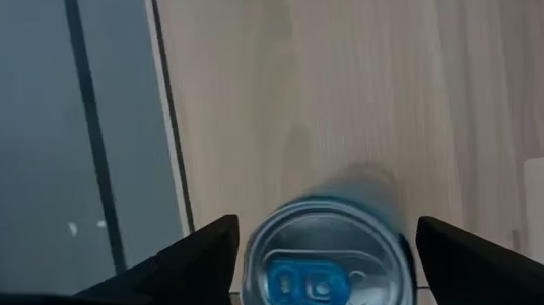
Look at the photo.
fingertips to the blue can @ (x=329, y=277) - 2 cm
